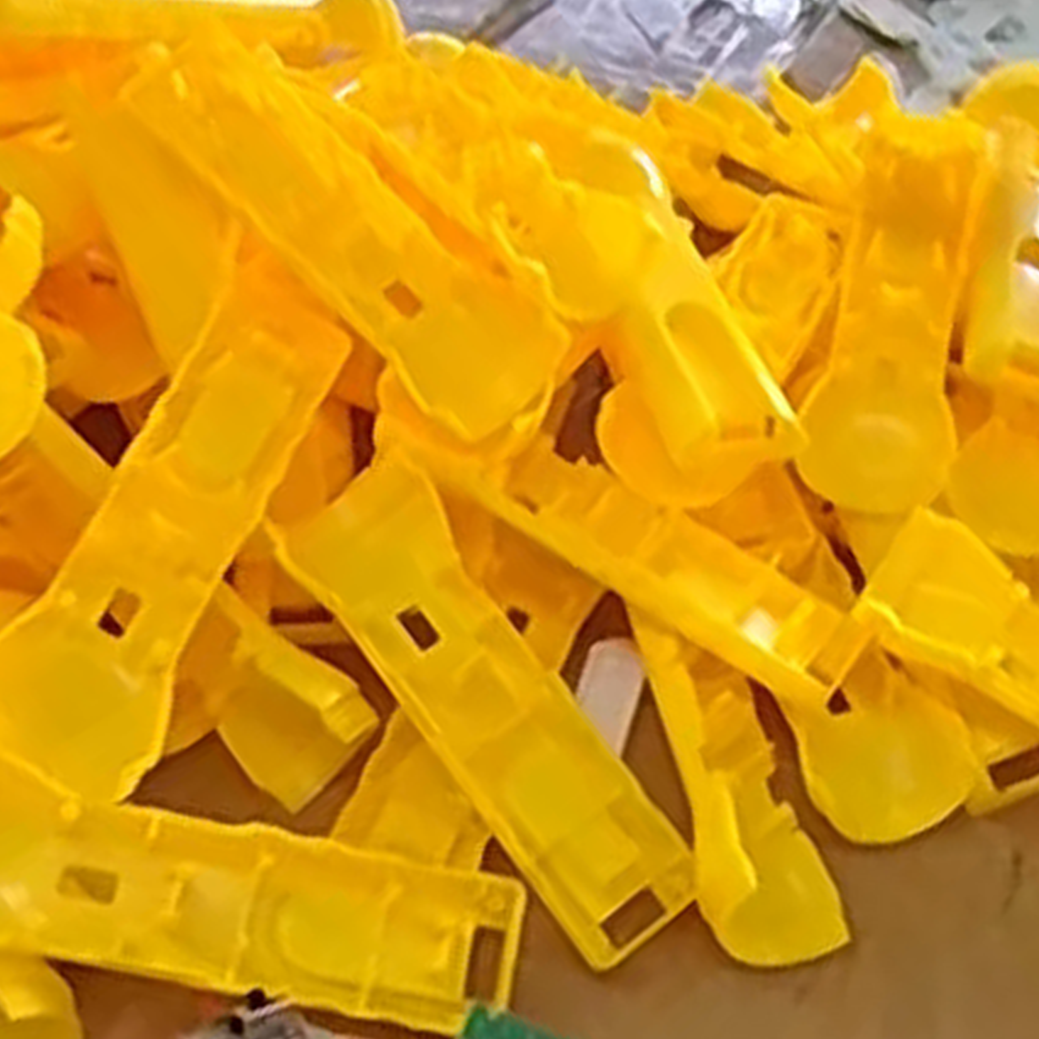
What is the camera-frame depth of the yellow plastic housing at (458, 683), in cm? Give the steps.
Edges: (338, 499), (666, 924)
Actual size across the line of sight ≈ 15.7 cm
Apparent size = √((666 - 338)² + (924 - 499)²) = 537 px
Focal length ≈ 1620 px
Depth = focal length · actual size / apparent size = 1620 · 15.7 / 537 = 47.4 cm
